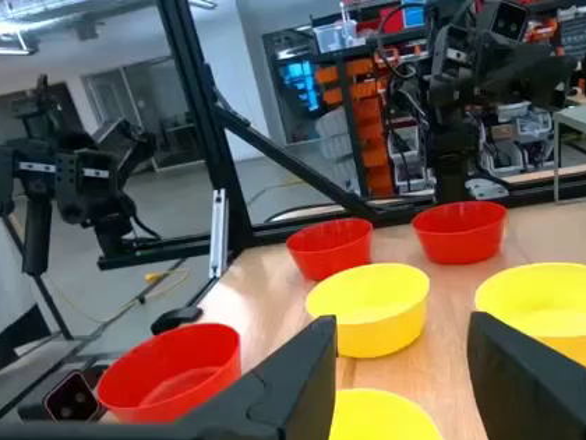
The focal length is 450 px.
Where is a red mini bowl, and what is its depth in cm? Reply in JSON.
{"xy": [466, 217], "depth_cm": 61.8}
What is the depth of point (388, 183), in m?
2.696
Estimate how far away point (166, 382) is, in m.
0.426
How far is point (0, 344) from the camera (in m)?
2.241
